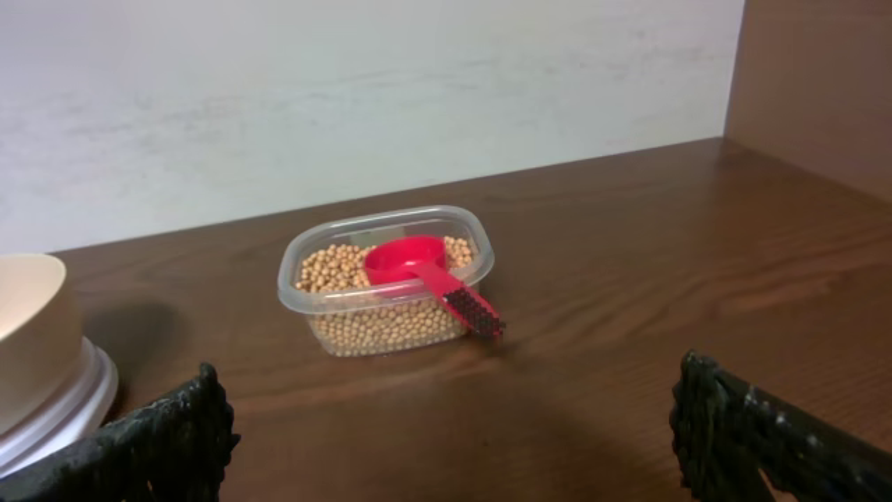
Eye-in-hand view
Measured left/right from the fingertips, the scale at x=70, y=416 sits 24.6 centimetres left.
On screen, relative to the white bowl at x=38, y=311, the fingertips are lower.
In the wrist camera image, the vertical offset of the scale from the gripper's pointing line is 15.2 centimetres down.
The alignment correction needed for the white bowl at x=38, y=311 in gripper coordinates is 24.1 centimetres left and 7.4 centimetres down.
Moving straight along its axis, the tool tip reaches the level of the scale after 15.0 centimetres.
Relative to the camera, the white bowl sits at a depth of 26.7 centimetres.
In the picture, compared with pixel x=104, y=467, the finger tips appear higher.
